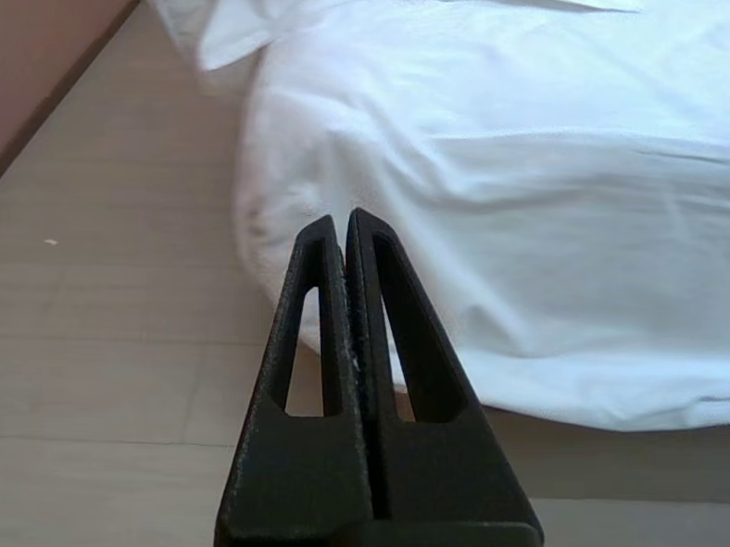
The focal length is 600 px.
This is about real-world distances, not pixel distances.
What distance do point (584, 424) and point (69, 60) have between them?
5.530ft

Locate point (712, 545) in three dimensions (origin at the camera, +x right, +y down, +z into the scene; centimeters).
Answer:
(42.7, 33.8, 81.2)

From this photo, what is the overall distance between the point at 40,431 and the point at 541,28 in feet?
2.678

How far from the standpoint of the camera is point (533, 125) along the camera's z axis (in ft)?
1.543

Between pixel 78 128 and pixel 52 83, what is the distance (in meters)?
0.196

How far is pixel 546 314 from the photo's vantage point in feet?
1.812

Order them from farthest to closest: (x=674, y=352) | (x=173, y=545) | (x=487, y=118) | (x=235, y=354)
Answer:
(x=235, y=354) > (x=173, y=545) > (x=674, y=352) > (x=487, y=118)

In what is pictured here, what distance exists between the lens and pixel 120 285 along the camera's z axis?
1062mm

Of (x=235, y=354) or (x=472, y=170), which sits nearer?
(x=472, y=170)

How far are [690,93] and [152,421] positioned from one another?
758mm

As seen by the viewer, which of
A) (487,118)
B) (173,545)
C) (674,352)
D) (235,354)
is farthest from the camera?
(235,354)

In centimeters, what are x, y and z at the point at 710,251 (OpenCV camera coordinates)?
(27.4, -1.8, 51.9)

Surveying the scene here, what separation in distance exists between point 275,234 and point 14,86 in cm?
121.8

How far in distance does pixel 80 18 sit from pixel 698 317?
1824 mm

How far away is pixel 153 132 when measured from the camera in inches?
58.54

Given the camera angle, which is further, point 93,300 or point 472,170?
point 93,300

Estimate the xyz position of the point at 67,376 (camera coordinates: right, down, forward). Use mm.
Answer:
(-471, 163, 903)

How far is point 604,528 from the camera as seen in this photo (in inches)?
31.90

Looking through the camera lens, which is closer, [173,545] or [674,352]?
[674,352]

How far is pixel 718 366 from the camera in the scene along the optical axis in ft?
1.924

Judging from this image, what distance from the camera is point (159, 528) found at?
2.442ft

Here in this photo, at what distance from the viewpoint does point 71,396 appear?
875mm

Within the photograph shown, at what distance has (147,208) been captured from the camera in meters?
1.242
